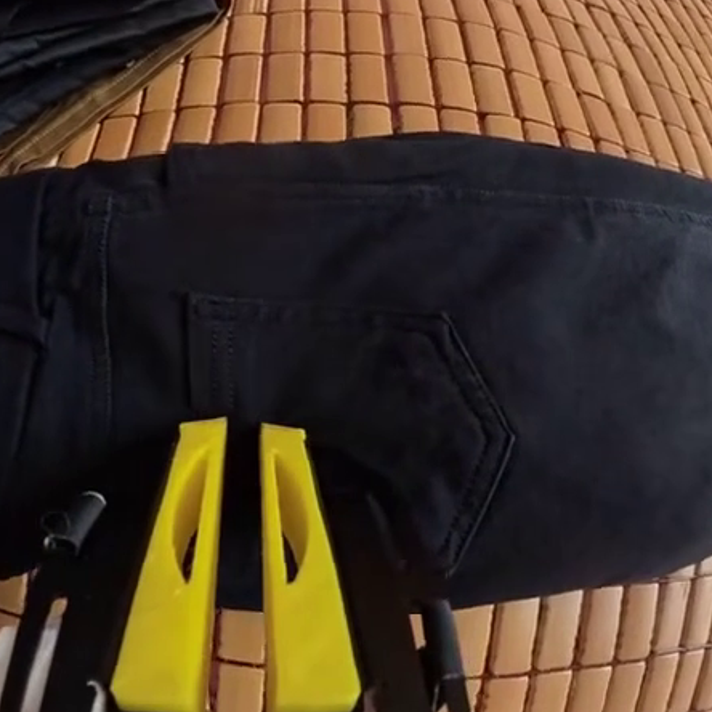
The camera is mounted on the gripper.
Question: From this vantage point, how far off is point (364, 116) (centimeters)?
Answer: Around 22.7 centimeters.

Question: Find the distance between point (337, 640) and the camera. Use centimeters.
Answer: Around 6.4 centimeters.

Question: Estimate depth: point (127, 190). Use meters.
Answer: Around 0.163 meters.

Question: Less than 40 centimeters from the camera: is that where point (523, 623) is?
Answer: Yes.

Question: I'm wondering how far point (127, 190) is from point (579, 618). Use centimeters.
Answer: Around 27.1 centimeters.

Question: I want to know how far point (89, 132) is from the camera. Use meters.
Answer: Around 0.215 meters.

